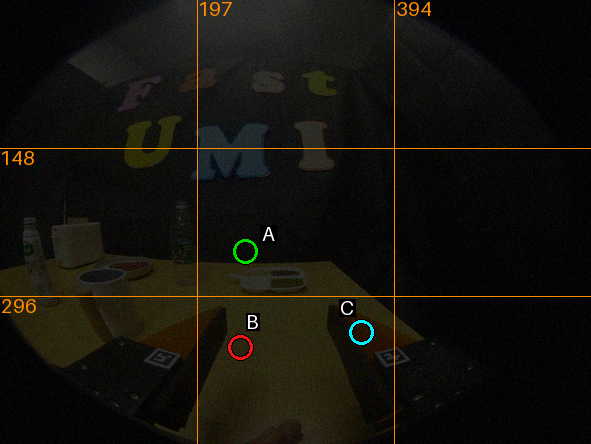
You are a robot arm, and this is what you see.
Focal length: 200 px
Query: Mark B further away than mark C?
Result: yes
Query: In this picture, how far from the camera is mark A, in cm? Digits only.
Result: 76.9
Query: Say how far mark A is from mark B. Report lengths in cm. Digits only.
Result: 58.4
